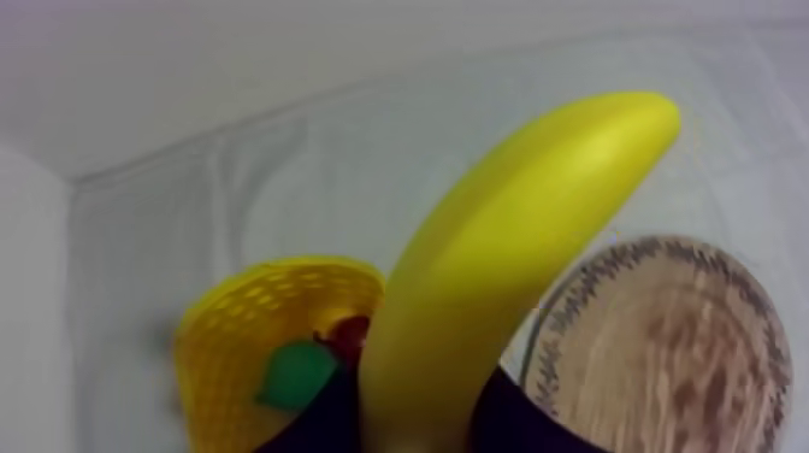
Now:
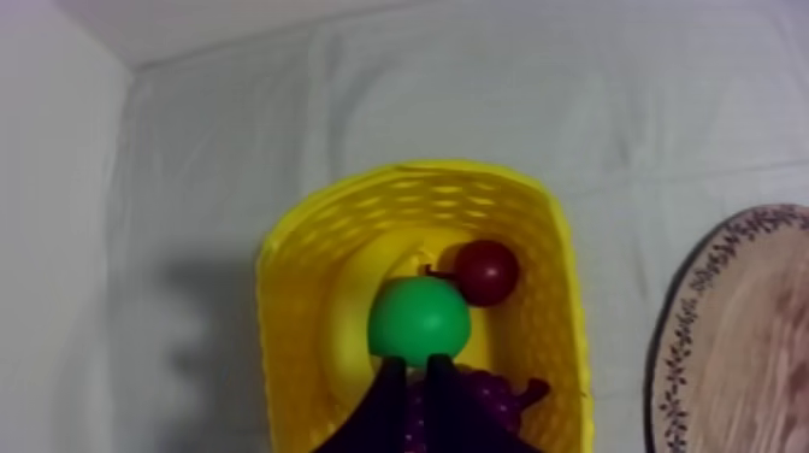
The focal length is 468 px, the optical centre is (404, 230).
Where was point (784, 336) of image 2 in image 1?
[661, 360]
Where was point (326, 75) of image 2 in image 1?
[227, 181]
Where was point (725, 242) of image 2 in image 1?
[583, 284]
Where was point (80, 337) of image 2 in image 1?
[49, 413]
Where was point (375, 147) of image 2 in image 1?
[269, 241]
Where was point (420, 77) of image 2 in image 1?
[303, 176]
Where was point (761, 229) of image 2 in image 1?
[622, 266]
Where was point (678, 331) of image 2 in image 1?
[542, 370]
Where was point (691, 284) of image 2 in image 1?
[551, 327]
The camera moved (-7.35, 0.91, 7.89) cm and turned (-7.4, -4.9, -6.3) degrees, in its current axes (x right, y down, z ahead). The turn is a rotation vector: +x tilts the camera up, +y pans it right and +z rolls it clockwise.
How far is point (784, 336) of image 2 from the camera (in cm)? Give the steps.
In image 1: (661, 360)
Lens distortion: too large to triangulate
Depth by eye ≈ 31.4 cm
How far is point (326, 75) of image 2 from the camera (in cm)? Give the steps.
In image 1: (227, 181)
Lens distortion: too large to triangulate
Depth by eye ≈ 43.3 cm
